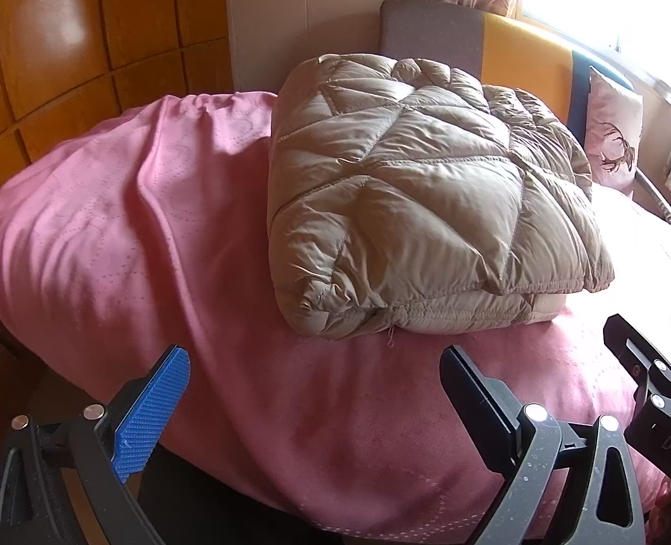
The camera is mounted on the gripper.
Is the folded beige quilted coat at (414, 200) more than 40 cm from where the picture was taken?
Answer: no
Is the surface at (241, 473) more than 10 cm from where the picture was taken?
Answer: yes
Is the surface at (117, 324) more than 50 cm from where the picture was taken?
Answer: no
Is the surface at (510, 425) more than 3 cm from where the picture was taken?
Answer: yes
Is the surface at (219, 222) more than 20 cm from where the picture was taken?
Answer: yes
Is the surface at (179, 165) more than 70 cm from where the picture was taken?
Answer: no
